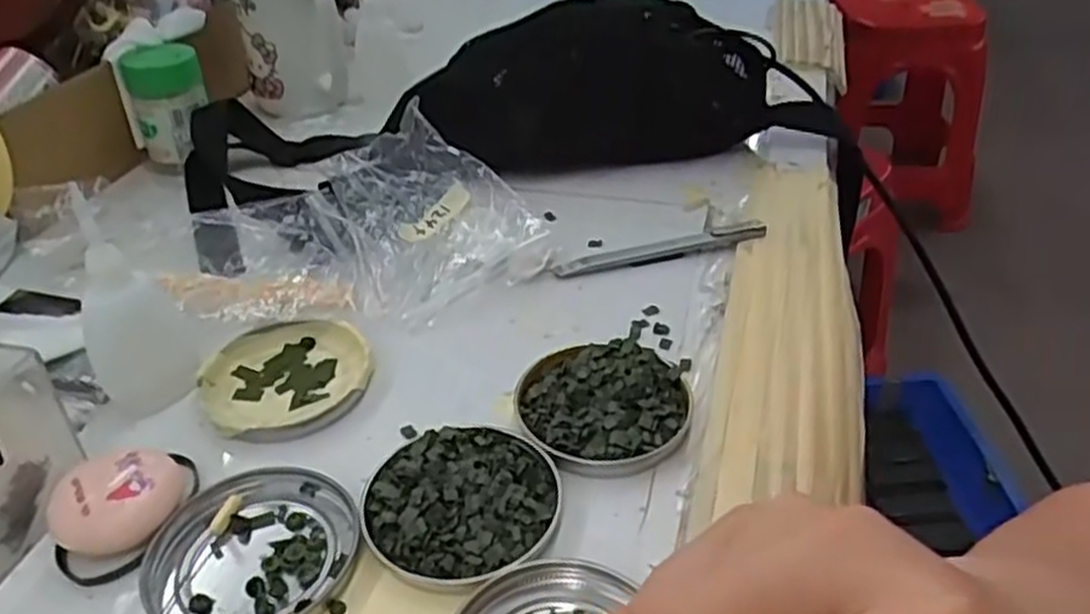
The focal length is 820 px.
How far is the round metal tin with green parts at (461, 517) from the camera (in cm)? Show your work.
Endpoints: (361, 507), (560, 507)
Real size ~ 8.0 cm
Size in pixels = 560 - 361 = 199 px
Distance from the camera = focal length * real size / size in pixels = 820 * 8.0 / 199 = 33.0 cm
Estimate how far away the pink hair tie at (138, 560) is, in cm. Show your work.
Endpoints: (67, 579), (199, 473)
Real size ~ 6.8 cm
Size in pixels = sqrt((199 - 67)**2 + (579 - 473)**2) = 169 px
Distance from the camera = focal length * real size / size in pixels = 820 * 6.8 / 169 = 33.0 cm
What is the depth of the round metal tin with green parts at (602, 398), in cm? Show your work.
Endpoints: (514, 406), (691, 406)
Real size ~ 8.1 cm
Size in pixels = 691 - 514 = 177 px
Distance from the camera = focal length * real size / size in pixels = 820 * 8.1 / 177 = 37.5 cm
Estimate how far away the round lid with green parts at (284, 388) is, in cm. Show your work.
Endpoints: (199, 398), (372, 364)
Real size ~ 8.6 cm
Size in pixels = sqrt((372 - 199)**2 + (398 - 364)**2) = 176 px
Distance from the camera = focal length * real size / size in pixels = 820 * 8.6 / 176 = 40.1 cm
